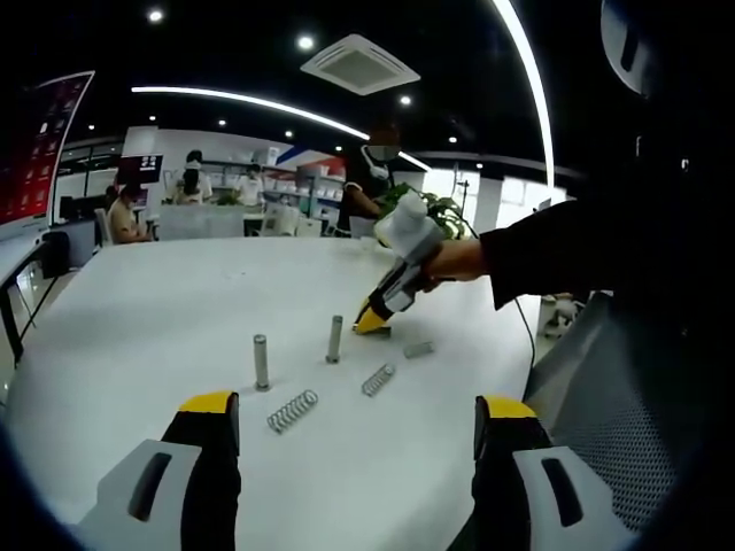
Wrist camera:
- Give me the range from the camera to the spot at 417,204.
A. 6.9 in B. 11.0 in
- B
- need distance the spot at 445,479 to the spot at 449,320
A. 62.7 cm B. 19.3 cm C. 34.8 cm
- C
